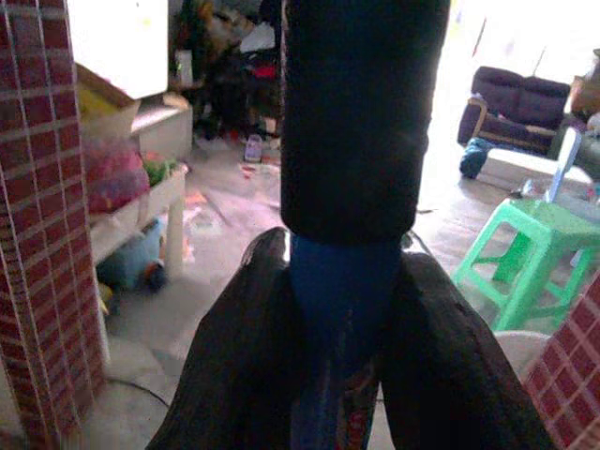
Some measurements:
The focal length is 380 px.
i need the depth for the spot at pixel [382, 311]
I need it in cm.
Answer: 7
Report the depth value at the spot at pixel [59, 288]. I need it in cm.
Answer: 64
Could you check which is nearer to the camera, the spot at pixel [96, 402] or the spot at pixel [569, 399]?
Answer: spot at pixel [569, 399]
